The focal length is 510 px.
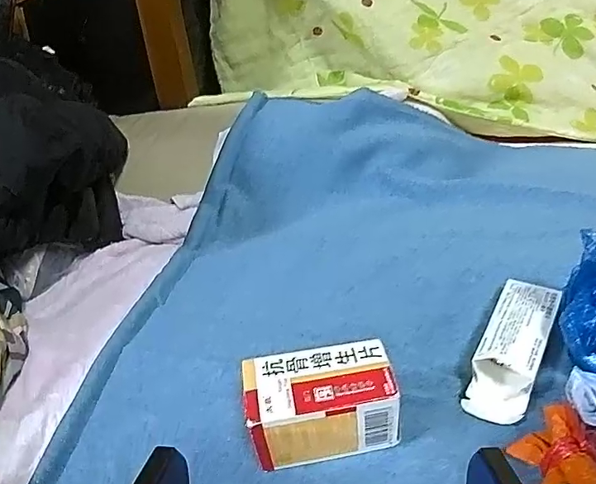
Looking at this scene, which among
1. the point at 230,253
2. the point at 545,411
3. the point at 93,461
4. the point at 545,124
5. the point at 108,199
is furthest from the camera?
the point at 545,124

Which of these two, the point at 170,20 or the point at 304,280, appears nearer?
the point at 304,280

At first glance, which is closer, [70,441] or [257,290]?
[70,441]

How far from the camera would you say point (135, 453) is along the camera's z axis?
29.8cm

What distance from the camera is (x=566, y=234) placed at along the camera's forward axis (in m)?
0.444

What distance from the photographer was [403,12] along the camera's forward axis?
0.814 metres

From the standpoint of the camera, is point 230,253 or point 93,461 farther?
point 230,253

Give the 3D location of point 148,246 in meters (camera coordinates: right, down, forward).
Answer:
(-0.175, 0.002, 0.581)

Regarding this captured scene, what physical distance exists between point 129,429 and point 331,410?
156mm

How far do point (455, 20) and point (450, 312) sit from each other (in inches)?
26.61

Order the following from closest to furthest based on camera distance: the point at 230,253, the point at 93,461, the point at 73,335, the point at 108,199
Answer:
the point at 93,461 < the point at 73,335 < the point at 230,253 < the point at 108,199

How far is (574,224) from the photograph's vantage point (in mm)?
457

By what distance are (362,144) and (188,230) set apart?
0.763ft

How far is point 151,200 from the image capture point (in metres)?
0.664

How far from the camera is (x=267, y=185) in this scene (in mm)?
600

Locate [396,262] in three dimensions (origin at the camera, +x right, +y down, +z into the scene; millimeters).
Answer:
(87, 17, 446)

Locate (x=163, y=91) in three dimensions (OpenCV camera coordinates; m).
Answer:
(-0.259, -0.297, 0.933)

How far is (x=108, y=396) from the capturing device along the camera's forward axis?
1.145ft

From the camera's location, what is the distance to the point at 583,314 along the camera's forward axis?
0.276 metres

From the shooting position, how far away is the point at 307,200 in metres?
0.584

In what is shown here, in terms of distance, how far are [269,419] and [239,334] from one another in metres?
0.148

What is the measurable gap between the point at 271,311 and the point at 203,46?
78.0 cm

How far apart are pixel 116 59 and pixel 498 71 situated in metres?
0.700
